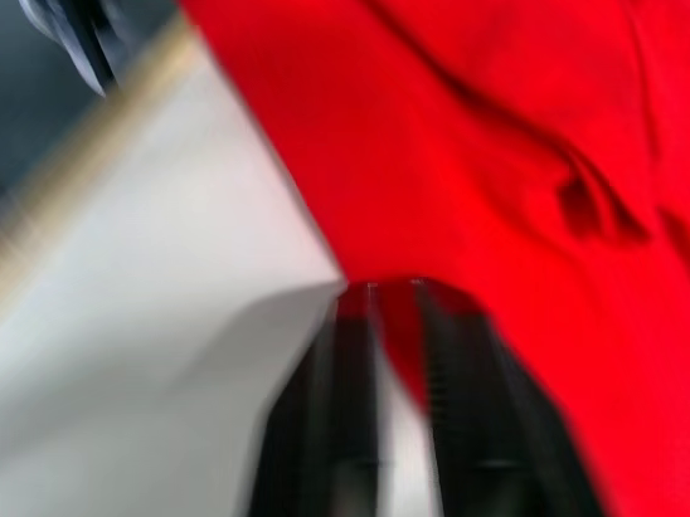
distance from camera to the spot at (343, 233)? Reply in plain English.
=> It's about 106 mm away.
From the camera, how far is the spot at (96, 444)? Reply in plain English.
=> 86 mm or so.
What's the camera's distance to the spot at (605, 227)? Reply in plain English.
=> Roughly 127 mm.
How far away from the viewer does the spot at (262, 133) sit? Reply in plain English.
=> Approximately 107 mm.
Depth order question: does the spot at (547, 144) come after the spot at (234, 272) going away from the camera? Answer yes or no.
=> Yes.
